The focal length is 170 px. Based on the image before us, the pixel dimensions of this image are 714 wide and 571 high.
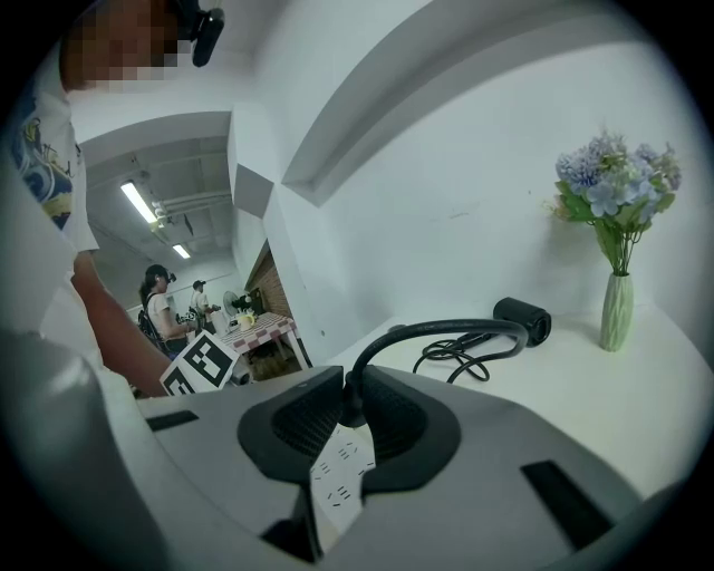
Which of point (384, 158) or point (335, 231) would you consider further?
point (335, 231)

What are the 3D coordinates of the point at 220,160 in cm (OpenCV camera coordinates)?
(-203.8, -183.1, 176.2)

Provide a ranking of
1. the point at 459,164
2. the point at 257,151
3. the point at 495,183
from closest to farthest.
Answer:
1. the point at 495,183
2. the point at 459,164
3. the point at 257,151

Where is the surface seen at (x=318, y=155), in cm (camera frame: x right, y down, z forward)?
(-16.8, -55.1, 62.0)

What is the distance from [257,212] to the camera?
96.2cm

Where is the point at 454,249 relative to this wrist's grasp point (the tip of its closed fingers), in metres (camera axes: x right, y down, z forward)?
(0.272, -0.145, 0.313)

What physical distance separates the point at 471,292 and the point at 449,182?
0.303m

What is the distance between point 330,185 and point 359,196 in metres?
0.201

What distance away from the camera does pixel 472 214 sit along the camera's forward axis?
358mm

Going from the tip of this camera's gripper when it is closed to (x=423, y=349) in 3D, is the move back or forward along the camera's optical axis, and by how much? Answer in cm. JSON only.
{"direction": "forward", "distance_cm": 26.7}

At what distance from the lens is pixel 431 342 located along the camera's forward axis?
399 millimetres

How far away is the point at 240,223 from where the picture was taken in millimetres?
2194

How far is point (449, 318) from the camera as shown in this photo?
48.5cm

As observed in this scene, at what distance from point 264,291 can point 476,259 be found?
3.056 metres

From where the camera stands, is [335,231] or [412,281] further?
[335,231]

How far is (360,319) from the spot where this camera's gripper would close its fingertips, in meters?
0.747

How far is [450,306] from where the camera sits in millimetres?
473

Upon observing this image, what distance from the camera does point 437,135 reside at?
0.342 metres

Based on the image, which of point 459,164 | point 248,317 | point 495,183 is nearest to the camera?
point 495,183

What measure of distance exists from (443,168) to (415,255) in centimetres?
26.6

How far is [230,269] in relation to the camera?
192.11 inches

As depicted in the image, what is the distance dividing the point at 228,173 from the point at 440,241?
3.330m

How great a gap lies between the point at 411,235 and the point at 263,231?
1258 millimetres

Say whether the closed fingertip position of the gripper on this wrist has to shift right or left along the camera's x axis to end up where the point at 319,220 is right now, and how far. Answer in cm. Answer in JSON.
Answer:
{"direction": "left", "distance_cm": 18.4}

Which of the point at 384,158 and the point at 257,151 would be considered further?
the point at 257,151

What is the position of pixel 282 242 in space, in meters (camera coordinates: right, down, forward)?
(-0.384, -0.208, 0.818)

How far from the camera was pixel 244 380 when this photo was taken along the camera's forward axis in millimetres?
189
